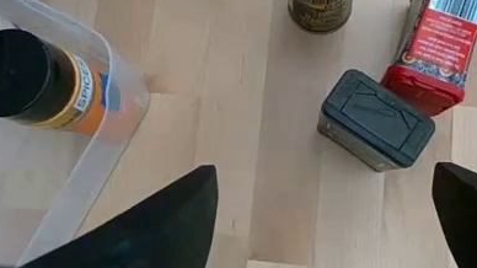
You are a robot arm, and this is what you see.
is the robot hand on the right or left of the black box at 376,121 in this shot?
Left
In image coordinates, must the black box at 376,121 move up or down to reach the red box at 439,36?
Up
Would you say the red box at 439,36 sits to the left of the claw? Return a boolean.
False
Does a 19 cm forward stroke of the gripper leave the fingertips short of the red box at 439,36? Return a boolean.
False
